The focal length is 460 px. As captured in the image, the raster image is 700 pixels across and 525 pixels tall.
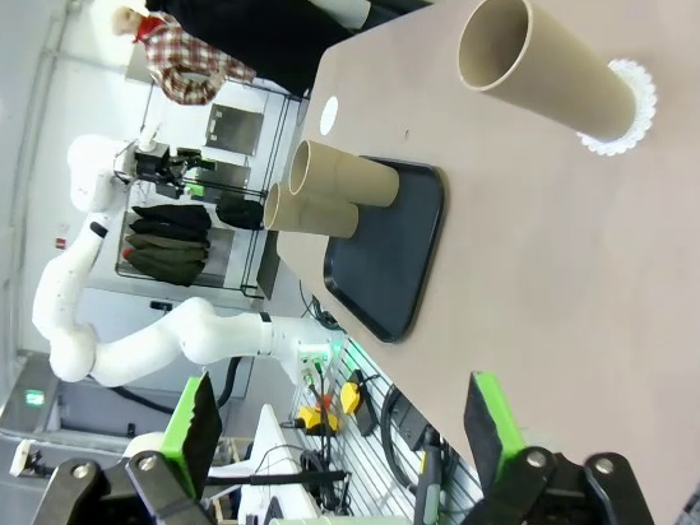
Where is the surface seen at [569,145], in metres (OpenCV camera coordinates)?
(0.223, -0.118, 0.422)

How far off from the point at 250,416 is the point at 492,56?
443.4 cm

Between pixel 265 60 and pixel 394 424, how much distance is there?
1.628 metres

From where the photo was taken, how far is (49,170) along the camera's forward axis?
12.162 ft

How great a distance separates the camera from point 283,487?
1192 mm

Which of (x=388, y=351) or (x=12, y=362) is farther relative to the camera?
(x=12, y=362)

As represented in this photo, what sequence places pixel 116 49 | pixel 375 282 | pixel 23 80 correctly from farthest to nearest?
pixel 116 49 > pixel 23 80 > pixel 375 282

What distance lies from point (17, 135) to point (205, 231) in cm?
201.5

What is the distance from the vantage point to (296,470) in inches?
45.12

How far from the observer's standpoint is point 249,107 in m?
4.237

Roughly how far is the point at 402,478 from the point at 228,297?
3.873 m

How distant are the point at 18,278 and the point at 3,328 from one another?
550 millimetres

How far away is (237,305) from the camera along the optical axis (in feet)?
14.436

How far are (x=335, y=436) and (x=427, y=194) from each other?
71.4 centimetres

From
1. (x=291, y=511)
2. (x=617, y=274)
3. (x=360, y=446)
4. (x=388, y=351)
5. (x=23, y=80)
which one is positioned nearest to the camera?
(x=617, y=274)

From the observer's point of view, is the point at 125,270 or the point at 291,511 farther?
the point at 125,270

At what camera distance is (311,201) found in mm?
767

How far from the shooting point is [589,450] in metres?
0.345

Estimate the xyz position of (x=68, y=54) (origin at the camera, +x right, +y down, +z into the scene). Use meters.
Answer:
(-2.653, -1.989, 3.481)

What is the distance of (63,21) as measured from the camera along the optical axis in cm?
330.3

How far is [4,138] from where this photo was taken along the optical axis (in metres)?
2.902

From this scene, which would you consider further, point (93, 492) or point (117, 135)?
point (117, 135)

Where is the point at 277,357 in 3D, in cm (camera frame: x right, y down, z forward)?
(-18.4, 24.3, 115.0)
